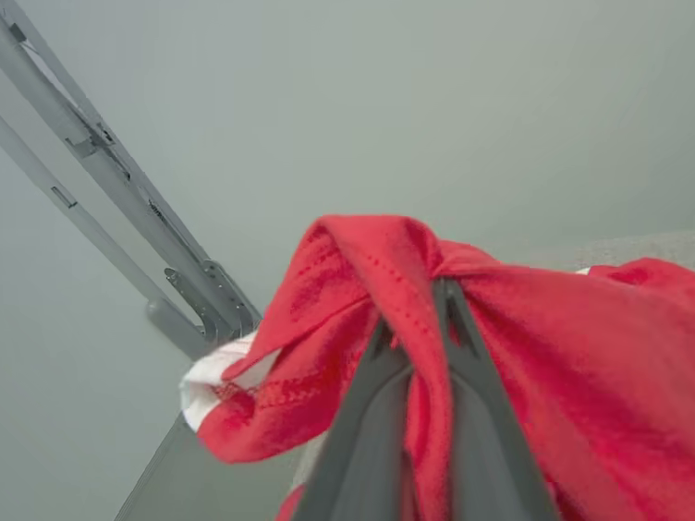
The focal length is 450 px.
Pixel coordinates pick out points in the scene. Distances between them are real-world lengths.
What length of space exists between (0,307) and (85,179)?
0.768ft

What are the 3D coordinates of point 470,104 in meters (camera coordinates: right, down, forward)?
(0.153, -0.195, 0.550)

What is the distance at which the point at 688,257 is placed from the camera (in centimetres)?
25.9

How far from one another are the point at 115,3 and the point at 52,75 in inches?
6.97

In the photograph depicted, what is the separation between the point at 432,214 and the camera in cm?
67.0

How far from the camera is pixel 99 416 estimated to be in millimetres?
709

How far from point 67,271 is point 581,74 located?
2.450ft

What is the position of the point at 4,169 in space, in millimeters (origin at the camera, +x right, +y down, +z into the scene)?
(-458, -122, 657)

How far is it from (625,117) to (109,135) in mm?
742

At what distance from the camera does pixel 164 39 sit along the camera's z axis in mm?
622

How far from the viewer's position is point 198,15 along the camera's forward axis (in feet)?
1.920

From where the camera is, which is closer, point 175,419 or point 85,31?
point 85,31

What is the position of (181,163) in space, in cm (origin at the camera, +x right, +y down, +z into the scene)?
(-26.0, -15.3, 75.8)

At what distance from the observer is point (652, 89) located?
47.0cm

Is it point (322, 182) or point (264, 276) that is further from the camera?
point (264, 276)

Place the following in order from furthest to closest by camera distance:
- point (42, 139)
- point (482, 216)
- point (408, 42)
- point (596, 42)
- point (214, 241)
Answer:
point (214, 241), point (42, 139), point (482, 216), point (408, 42), point (596, 42)

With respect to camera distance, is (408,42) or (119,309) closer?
(408,42)

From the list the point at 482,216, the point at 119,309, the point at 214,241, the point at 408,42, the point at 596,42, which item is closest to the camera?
the point at 596,42

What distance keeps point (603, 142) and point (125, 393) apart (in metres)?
0.789

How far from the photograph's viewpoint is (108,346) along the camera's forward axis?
74.6 cm

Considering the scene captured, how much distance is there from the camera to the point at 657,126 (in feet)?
1.613

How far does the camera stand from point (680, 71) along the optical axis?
1.474 feet

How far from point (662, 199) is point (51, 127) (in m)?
0.877
